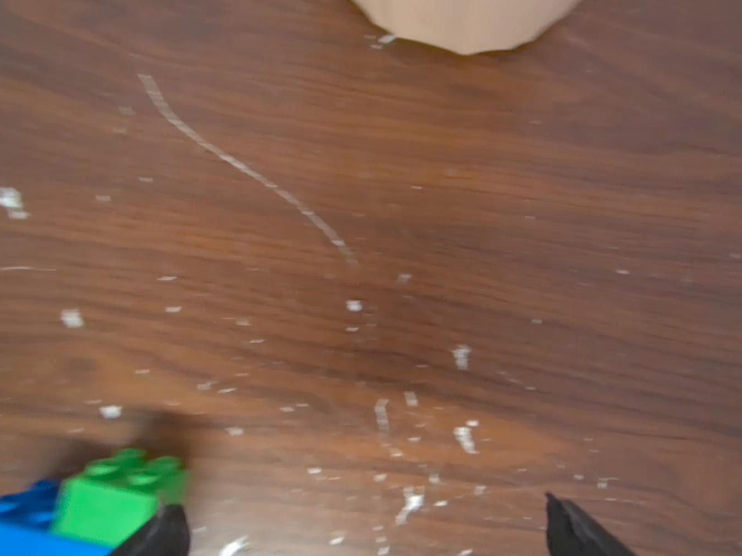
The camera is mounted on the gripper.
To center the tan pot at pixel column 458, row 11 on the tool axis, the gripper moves 4.4 centimeters to the right and 12.7 centimeters up.
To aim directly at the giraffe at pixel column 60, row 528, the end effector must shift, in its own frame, down.
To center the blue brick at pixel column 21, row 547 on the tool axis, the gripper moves 12.5 centimeters to the left and 4.5 centimeters down.
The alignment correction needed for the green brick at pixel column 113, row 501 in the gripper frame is 9.3 centimeters to the left and 3.4 centimeters down.
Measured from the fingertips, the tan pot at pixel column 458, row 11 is 19.6 centimeters away.
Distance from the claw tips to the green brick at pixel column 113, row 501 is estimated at 10.4 centimeters.
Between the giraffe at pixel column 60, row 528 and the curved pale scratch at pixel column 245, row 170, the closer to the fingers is the giraffe.
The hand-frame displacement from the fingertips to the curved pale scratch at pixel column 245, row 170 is 5.7 centimeters to the left, 6.5 centimeters up and 13.5 centimeters forward.
